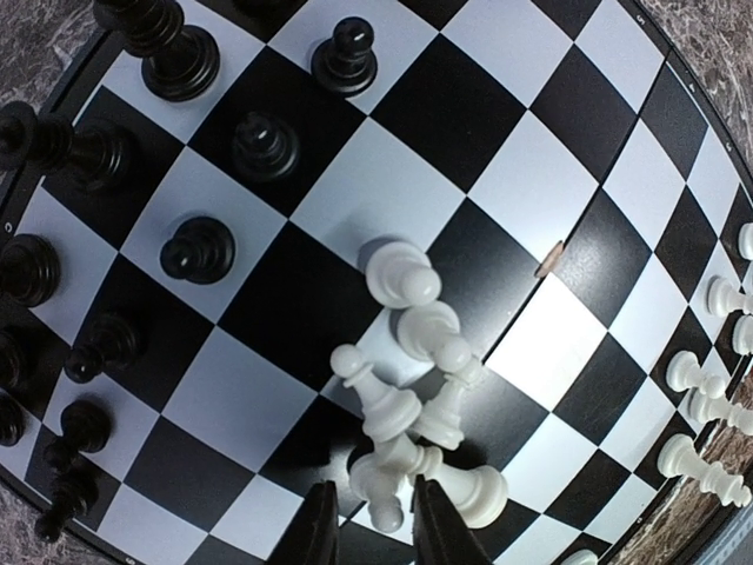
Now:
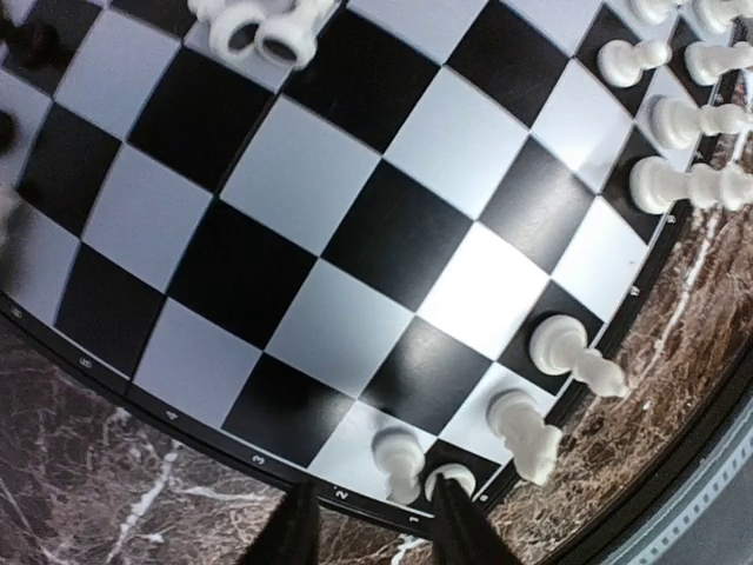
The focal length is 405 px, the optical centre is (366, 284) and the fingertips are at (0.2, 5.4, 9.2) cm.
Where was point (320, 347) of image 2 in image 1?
out of view
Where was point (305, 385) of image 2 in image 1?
out of view
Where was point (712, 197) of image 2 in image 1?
[716, 491]
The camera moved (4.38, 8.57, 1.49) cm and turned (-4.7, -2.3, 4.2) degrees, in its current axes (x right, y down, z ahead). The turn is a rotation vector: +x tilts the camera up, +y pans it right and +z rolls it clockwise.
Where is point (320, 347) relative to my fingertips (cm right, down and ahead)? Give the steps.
Match in image 1: out of view, so can't triangulate
Depth by eye ~ 11.4 cm
Right of the camera = (x - centre x) * depth / focal length = (320 - 366) * 11.4 / 405 = -1.3 cm
Down from the camera = (y - centre y) * depth / focal length = (347 - 284) * 11.4 / 405 = 1.8 cm
Offset = (right, down, depth) - fingertips = (-1.3, 1.8, 11.4) - (0.2, 5.4, 9.2) = (-1.5, -3.6, 2.2) cm
Would closing now pinch that exact spot? no
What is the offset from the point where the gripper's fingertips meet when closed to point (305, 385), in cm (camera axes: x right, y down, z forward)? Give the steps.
Match in image 1: out of view, so can't triangulate
Depth by eye ~ 11.6 cm
Right of the camera = (x - centre x) * depth / focal length = (305 - 366) * 11.6 / 405 = -1.7 cm
Down from the camera = (y - centre y) * depth / focal length = (385 - 284) * 11.6 / 405 = 2.9 cm
Offset = (right, down, depth) - fingertips = (-1.7, 2.9, 11.6) - (0.2, 5.4, 9.2) = (-1.9, -2.5, 2.4) cm
Would closing now pinch that exact spot? no
